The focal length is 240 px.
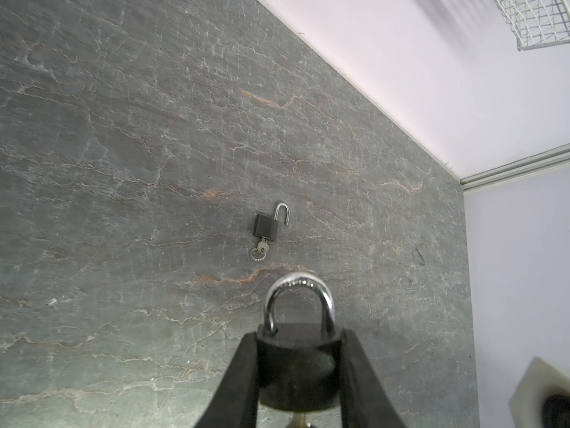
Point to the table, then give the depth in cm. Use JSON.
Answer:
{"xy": [95, 186], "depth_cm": 25.6}

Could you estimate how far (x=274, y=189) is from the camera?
36.7 cm

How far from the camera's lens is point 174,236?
28.4 cm

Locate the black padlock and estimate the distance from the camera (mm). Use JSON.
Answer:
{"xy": [297, 374], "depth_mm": 81}

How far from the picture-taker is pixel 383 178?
0.52 metres

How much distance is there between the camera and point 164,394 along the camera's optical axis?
0.25 metres

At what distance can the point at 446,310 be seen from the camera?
533mm

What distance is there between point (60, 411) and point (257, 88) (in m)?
0.42

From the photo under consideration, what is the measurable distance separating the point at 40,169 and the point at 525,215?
93.7 centimetres

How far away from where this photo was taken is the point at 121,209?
263 millimetres

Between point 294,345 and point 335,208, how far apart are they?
0.35 metres

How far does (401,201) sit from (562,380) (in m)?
0.48

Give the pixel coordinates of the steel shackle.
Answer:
[298,296]

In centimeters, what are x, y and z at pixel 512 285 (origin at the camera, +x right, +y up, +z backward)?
(55.9, -16.3, -57.1)

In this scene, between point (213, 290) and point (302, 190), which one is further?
point (302, 190)

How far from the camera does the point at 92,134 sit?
0.869ft

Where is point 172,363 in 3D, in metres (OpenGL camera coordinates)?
(-0.116, -0.145, -0.257)

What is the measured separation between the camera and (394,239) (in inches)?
19.37

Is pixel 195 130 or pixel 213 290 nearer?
pixel 213 290
